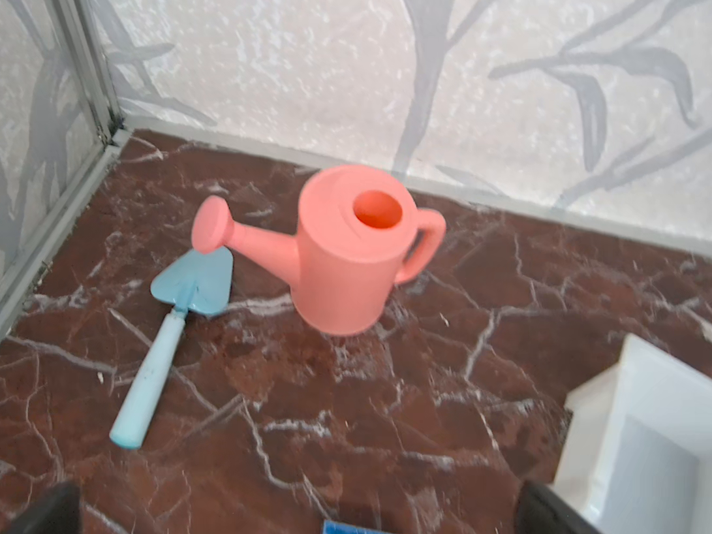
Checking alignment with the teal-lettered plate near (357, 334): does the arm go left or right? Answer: Not in frame.
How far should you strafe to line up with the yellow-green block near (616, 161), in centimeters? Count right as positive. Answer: Not in the image.
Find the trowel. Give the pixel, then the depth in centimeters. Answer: (192, 289), 40.4 cm
